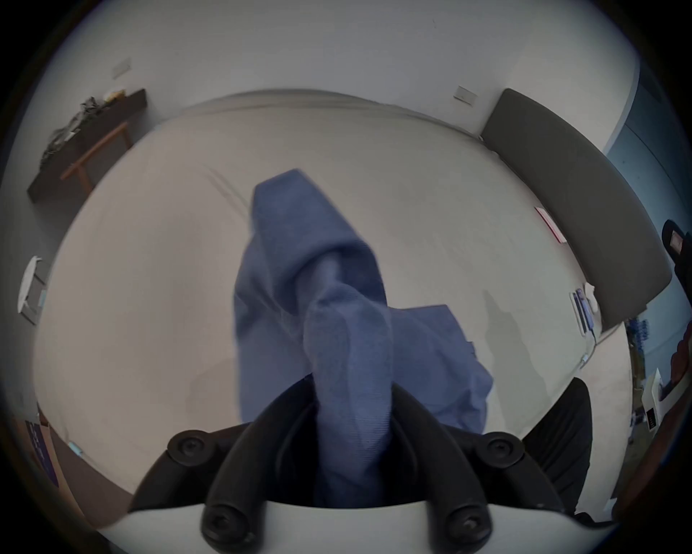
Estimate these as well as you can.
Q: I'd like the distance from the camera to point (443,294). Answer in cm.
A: 28.9 cm
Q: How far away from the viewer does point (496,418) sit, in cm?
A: 20.1 cm
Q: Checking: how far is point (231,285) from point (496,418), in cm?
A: 42.3 cm
